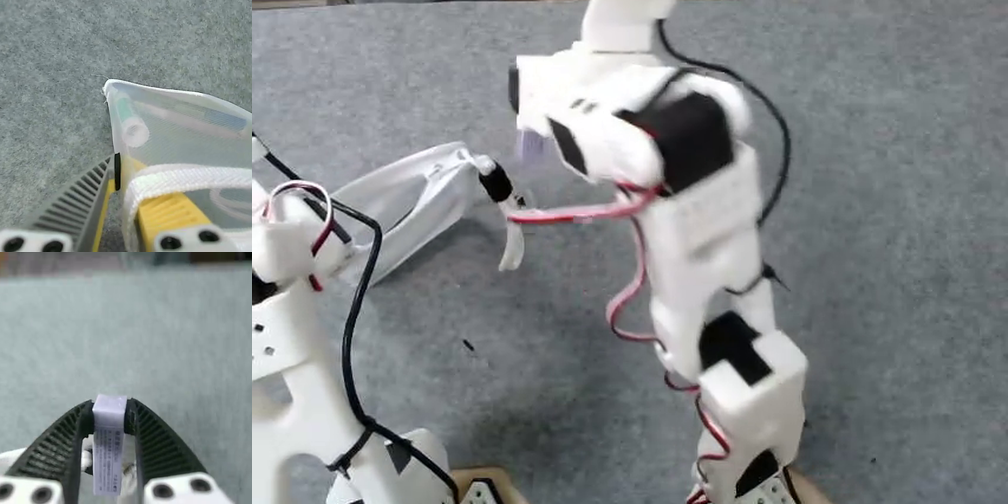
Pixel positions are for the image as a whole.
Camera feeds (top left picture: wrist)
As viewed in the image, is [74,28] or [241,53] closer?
[74,28]

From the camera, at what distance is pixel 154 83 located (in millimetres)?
302

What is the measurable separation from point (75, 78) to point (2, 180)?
0.14 metres

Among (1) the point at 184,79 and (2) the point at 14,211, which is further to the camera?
(1) the point at 184,79

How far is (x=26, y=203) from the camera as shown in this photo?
10.94 inches

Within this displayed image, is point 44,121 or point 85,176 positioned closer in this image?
point 85,176

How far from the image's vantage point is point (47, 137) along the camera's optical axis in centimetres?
28.1

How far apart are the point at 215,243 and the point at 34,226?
5.6 cm

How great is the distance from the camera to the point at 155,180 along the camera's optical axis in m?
0.10

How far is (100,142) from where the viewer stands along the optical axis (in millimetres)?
291

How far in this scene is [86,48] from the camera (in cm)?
28.6

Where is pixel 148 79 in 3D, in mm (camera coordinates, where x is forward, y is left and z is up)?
(300, -29, 58)

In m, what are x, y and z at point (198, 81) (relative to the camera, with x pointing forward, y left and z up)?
(0.312, -0.096, 0.059)

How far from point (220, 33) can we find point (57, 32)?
20.9 cm

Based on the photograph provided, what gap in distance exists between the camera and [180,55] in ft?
1.01

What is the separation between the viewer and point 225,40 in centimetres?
31.8

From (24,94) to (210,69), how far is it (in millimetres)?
235
